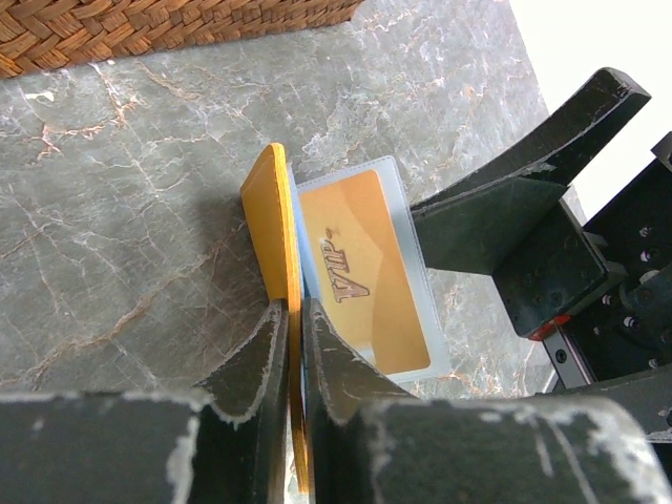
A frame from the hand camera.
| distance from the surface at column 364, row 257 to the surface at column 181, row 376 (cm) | 8.5 |
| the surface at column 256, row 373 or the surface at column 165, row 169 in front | surface at column 256, row 373 |
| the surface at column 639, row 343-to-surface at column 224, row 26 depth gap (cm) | 3.0 |
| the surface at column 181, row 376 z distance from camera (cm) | 16.7 |
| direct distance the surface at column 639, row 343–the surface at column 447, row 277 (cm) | 16.6 |
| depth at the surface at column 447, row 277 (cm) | 33.2 |
